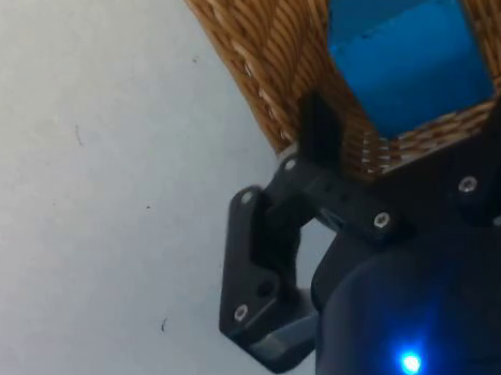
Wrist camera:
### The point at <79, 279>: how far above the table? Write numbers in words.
zero inches

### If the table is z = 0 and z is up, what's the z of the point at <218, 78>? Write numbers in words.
zero inches

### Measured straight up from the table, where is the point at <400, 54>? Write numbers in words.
three inches

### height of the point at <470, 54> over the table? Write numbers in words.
three inches

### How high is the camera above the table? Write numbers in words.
eleven inches

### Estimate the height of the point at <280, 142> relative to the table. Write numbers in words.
three inches

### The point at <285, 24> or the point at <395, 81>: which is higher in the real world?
the point at <395, 81>

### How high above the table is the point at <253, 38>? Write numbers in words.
two inches

